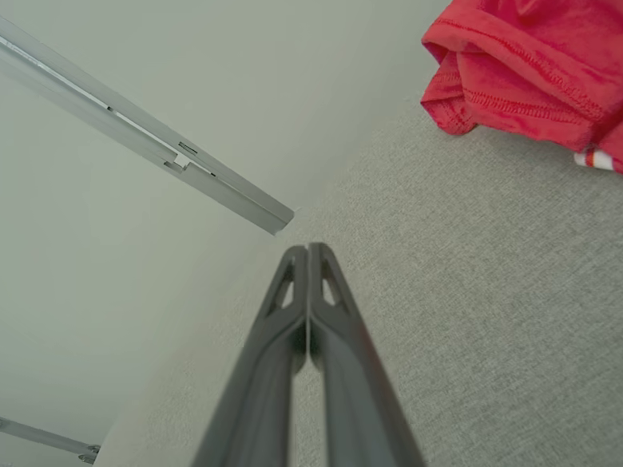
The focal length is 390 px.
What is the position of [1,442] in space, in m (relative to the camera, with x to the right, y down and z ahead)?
(-0.897, 0.610, 1.089)

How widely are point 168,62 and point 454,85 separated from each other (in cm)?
52.4

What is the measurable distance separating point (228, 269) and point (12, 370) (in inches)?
27.26

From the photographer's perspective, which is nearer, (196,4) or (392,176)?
(392,176)

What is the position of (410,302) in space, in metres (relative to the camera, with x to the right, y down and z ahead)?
(0.060, 0.042, 0.241)

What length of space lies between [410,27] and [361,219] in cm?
46.4

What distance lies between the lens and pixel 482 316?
7.94 inches

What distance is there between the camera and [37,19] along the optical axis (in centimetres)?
58.1

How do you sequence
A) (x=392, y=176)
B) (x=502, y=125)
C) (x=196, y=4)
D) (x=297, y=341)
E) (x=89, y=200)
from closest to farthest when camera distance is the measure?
1. (x=297, y=341)
2. (x=502, y=125)
3. (x=392, y=176)
4. (x=196, y=4)
5. (x=89, y=200)

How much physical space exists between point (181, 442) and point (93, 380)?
0.850 meters

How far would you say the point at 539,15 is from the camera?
0.699ft

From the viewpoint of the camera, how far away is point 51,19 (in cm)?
58.4

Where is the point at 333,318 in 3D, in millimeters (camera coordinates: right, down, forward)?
(4, 17, 79)

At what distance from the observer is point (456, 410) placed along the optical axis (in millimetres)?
188

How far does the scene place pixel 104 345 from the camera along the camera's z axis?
38.92 inches

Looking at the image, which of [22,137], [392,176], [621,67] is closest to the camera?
[621,67]

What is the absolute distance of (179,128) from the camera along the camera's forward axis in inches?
27.55

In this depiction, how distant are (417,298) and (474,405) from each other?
6.9 centimetres

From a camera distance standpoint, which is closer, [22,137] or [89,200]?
[22,137]

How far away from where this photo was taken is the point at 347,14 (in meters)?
0.621

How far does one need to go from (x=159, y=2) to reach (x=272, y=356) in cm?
67.8

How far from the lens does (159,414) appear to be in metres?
0.469
